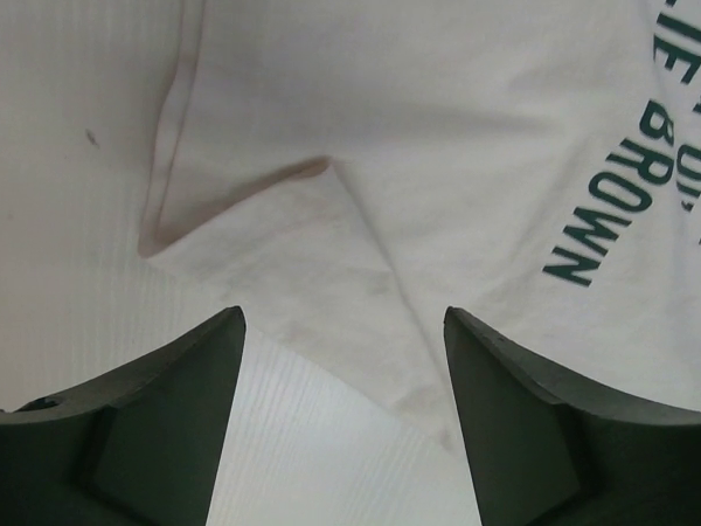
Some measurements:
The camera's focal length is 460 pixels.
Q1. How far would I have to move to get from the spot at pixel 155,337 to the spot at pixel 500,413 in a straight line? Give it in centimeters. Number only.
A1. 17.6

Q2. Work out how far the spot at pixel 590,473 is from the camera's viewpoint. Give it in centimeters. Number only.
A2. 5.8

Q3. Which is nearer to us in this shot, the spot at pixel 313,337 or the spot at pixel 500,413?
A3. spot at pixel 500,413

Q4. what's the real distance the spot at pixel 590,473 to the spot at pixel 12,111
Give it in centimeters. Number only.
A4. 21.2

Q5. Tell me the distance from the viewpoint to the spot at pixel 155,337. Give it in centimeters. Number only.
A5. 21.7

